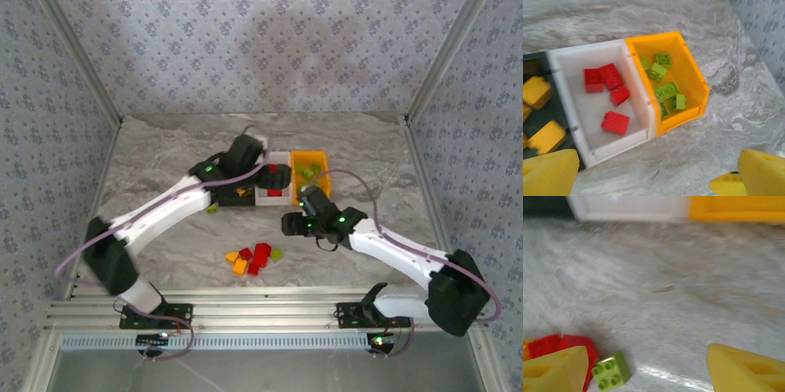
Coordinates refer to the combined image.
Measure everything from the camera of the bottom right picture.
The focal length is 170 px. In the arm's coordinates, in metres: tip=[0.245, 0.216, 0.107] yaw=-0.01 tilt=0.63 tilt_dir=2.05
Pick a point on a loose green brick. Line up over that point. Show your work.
Loose green brick: pixel (611, 370)
Spot straight below the gripper: (675, 330)
Gap right in the picture ~ -0.068 m
Gap up in the picture ~ -0.042 m
Picture right, in the arm's axes = (cos(yaw), sin(yaw)) = (cos(-0.01), sin(-0.01)) = (1.000, -0.010)
Picture up, in the arm's axes = (-sin(yaw), cos(yaw)) = (0.010, 1.000)
Move = gap right * picture right + gap up * picture up = -0.068 * (1.000, -0.010) + (-0.042) * (0.010, 1.000) = (-0.068, -0.041) m
Target = tip + move = (0.245, 0.216) + (-0.068, -0.041) = (0.177, 0.175) m
Length of the move = sqrt((-0.068)**2 + (-0.041)**2) = 0.079 m
Lined up already (within 0.02 m)? 0.079 >= 0.02, so no
